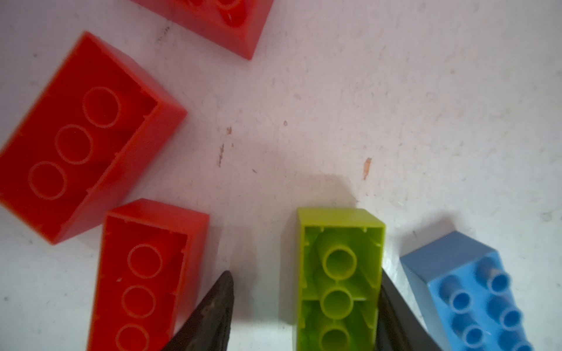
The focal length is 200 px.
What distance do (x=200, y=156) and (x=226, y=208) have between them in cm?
2.6

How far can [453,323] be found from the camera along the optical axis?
84 millimetres

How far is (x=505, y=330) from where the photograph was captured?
0.274 ft

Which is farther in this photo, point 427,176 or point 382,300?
point 427,176

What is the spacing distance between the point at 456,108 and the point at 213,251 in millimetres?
131

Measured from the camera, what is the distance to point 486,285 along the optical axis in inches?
3.12

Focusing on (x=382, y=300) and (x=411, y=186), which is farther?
(x=411, y=186)

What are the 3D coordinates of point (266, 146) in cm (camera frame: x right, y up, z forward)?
(-0.7, 1.1, 9.1)

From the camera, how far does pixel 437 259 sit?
0.295 feet

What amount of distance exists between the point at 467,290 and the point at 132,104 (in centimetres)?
14.5

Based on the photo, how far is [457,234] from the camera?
96mm

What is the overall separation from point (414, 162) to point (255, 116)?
3.05 inches

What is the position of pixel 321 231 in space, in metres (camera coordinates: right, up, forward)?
(0.015, -0.021, 0.074)

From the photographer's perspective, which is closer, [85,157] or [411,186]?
[85,157]

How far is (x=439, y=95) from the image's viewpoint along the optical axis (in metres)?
0.090

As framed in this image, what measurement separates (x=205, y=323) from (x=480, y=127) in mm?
137

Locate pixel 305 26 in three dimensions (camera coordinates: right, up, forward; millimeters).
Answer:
(10, 59, 85)

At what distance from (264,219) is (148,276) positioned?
1.94 inches

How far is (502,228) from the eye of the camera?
99 millimetres

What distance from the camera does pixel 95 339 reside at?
0.076 metres

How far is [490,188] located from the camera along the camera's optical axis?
0.315 ft
